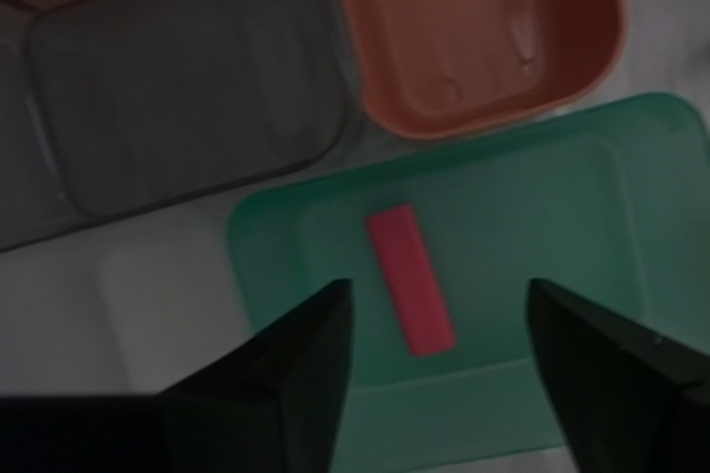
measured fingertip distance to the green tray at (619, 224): 164 mm
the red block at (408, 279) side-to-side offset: left: 5 mm
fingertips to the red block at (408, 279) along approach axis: 111 mm
